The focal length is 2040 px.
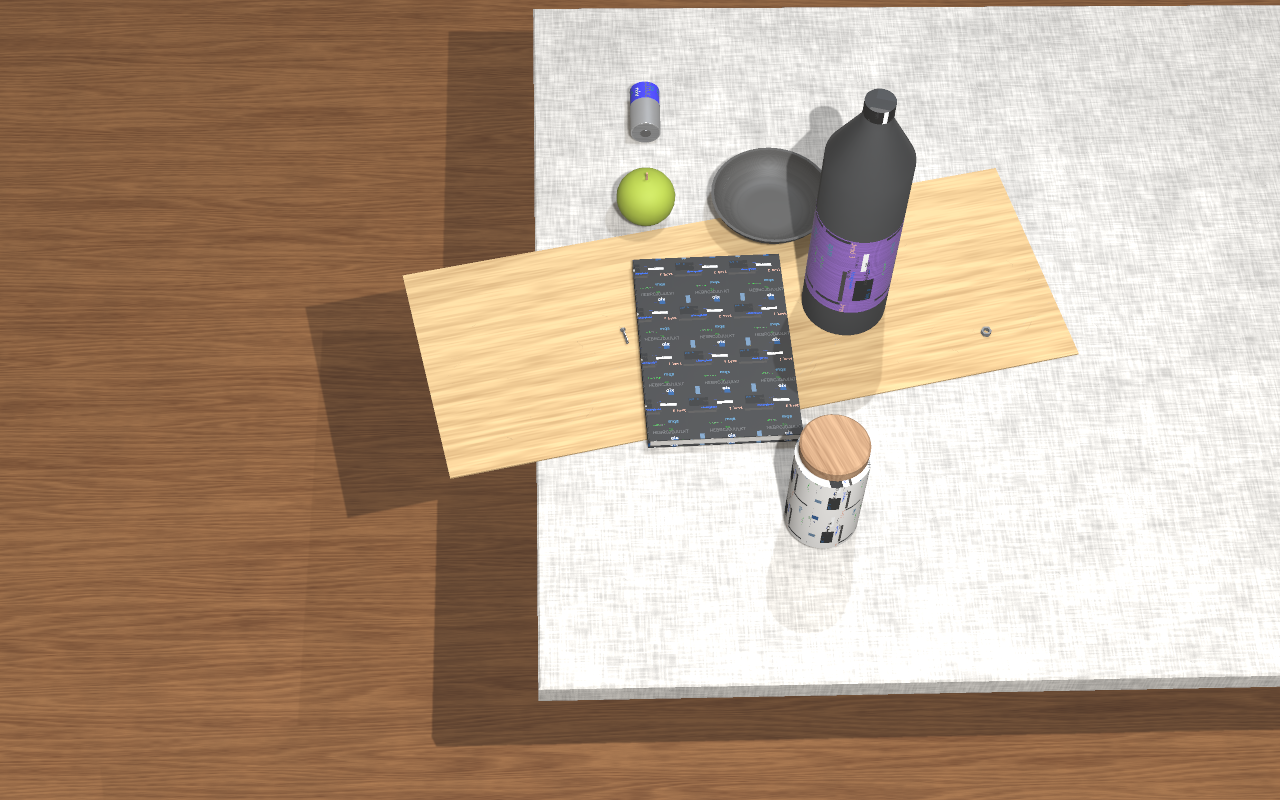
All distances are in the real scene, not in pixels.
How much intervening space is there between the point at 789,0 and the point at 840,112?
126.9cm

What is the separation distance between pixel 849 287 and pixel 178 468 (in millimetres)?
1277

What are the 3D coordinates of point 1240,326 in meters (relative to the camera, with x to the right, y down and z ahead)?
(0.628, -0.077, 2.135)

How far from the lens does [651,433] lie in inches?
79.64

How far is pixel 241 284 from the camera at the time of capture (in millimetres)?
3133

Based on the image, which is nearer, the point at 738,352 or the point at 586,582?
the point at 586,582

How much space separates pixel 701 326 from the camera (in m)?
2.10

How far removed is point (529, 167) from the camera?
10.754ft

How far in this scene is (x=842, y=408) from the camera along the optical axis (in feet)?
6.77

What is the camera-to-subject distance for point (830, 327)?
2105mm

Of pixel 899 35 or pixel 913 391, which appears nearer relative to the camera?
pixel 913 391

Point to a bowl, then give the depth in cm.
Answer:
(767,195), 220.7 cm

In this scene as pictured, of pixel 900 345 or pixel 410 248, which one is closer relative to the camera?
pixel 900 345

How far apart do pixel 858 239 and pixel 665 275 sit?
242mm

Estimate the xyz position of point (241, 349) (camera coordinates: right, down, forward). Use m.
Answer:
(-0.599, -0.076, 3.066)

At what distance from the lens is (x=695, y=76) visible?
230.8 cm

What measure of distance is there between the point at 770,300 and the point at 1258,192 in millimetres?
569

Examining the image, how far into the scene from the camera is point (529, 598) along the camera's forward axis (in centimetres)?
284.7

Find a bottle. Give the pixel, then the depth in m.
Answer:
(858, 219), 1.954 m
